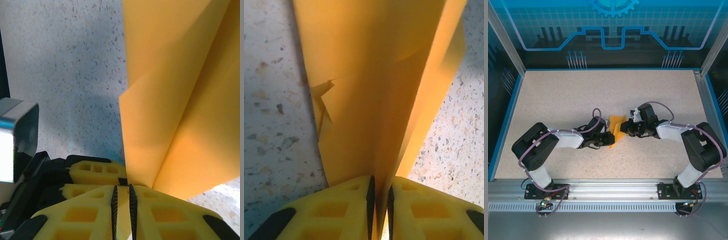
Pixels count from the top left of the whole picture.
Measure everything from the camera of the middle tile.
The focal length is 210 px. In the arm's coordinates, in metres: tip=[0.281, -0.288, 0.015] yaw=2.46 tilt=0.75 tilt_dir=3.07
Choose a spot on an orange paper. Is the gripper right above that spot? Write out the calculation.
Orange paper: at (378, 75)
Where the gripper would land: (380, 186)
Gap right in the picture ≈ -0.001 m
Gap up in the picture ≈ 0.048 m
Picture right, in the arm's axes = (cos(yaw), sin(yaw)) = (cos(2.46), sin(2.46)) = (-0.777, 0.630)
Picture up, in the arm's axes = (-sin(yaw), cos(yaw)) = (-0.630, -0.777)
Move = gap right × picture right + gap up × picture up = -0.001 × (-0.777, 0.630) + 0.048 × (-0.630, -0.777) = (-0.029, -0.038) m
Target = tip + move = (0.281, -0.288) + (-0.029, -0.038) = (0.252, -0.326) m
Distance to move = √((-0.029)² + (-0.038)²) = 0.048 m
Lined up (within 0.02 m)? 0.048 ≥ 0.02, so no
